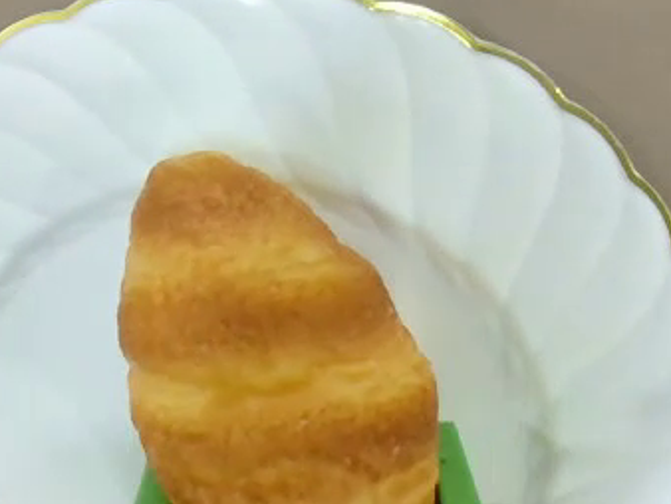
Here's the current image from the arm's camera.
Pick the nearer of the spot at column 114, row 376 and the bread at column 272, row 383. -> The bread at column 272, row 383.
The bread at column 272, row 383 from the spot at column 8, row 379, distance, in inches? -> 3.2 in.
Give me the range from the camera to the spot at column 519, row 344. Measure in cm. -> 14.7 cm.
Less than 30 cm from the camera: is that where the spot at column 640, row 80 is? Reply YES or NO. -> YES.
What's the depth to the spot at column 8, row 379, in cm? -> 15.4 cm.
